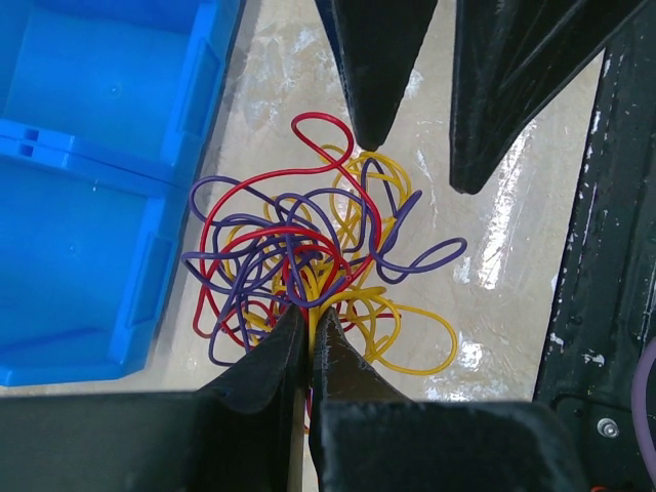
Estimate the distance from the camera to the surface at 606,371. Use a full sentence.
The depth at the surface at 606,371 is 0.291 metres.
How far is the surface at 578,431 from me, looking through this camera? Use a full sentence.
From the viewpoint of this photo, the surface at 578,431 is 0.289 metres away.
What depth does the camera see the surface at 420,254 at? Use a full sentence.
From the lens, the surface at 420,254 is about 0.320 metres away.
